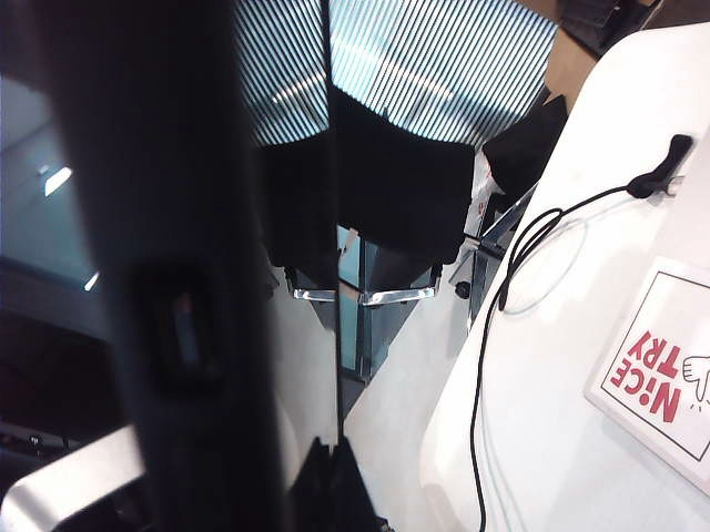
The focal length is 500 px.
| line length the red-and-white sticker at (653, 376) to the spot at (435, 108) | 2.0m. |
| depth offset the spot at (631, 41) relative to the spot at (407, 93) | -1.7m. |
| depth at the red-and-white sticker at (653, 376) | 0.3m. |
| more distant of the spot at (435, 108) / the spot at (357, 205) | The spot at (435, 108). |
